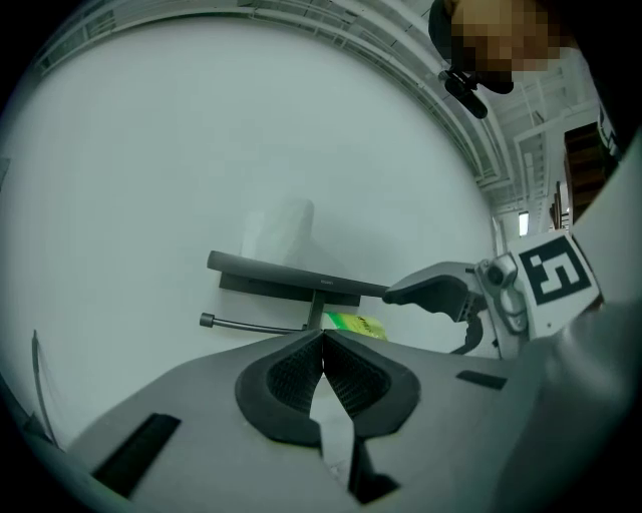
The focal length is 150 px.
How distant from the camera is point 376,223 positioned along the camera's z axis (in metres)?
0.373

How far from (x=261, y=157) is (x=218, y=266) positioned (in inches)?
9.60

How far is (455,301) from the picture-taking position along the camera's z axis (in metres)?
0.137

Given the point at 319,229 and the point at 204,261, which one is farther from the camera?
the point at 319,229

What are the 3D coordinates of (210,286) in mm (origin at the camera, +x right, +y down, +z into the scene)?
(-183, 49, 214)

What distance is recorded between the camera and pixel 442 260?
0.521 metres

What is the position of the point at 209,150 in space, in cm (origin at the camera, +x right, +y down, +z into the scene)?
(-22.1, -20.9, 22.1)

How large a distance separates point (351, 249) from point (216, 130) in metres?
0.399

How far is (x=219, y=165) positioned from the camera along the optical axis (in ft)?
0.754

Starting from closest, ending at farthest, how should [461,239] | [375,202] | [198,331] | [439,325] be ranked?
[198,331], [375,202], [439,325], [461,239]

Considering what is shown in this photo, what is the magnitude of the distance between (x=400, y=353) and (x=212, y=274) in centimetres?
26.9

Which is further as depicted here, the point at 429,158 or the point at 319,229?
the point at 429,158

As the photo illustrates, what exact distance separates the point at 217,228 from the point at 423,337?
26.15 inches

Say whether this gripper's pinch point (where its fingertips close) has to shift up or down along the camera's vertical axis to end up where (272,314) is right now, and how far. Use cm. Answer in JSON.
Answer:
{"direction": "down", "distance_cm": 5.0}

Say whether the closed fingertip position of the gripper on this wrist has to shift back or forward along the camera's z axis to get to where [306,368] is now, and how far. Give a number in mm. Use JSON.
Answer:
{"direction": "back", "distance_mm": 30}

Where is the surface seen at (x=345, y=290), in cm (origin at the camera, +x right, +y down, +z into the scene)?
(3.3, 4.7, 20.7)

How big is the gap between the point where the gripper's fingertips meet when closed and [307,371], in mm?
38

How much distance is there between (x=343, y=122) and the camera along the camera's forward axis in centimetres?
36.9

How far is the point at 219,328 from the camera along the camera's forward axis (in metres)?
0.212

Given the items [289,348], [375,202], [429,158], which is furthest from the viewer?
[429,158]

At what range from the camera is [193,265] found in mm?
205

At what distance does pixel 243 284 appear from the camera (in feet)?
0.771

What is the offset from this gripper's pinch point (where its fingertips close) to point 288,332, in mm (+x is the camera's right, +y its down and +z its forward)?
(-53, 49, 79)

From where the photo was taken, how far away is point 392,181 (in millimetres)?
422

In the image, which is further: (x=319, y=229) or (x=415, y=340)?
(x=415, y=340)

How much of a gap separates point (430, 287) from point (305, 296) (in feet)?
0.676

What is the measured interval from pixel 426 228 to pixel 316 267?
1.480 feet
